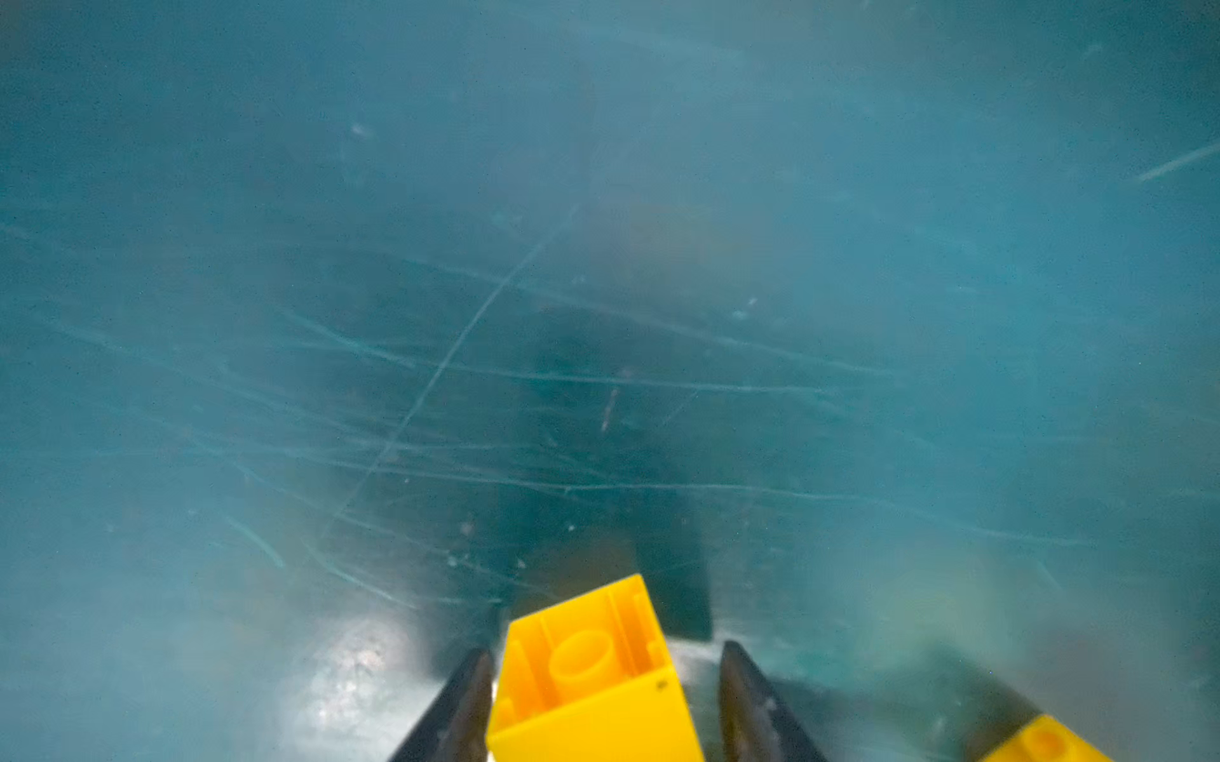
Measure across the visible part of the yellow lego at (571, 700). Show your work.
True span ~ 3.1 cm
Edge pixels: (488, 728), (674, 666)
Apparent span = sqrt((674 - 488)**2 + (728 - 666)**2) = 196 px
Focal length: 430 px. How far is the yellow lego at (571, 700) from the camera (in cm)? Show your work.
Depth = focal length * true span / apparent span = 430 * 3.1 / 196 = 6.8 cm
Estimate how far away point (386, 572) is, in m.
0.093
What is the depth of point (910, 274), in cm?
9.3
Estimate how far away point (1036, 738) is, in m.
0.109
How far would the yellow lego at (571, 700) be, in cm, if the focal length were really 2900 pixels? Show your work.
Depth = focal length * true span / apparent span = 2900 * 3.1 / 196 = 45.9 cm
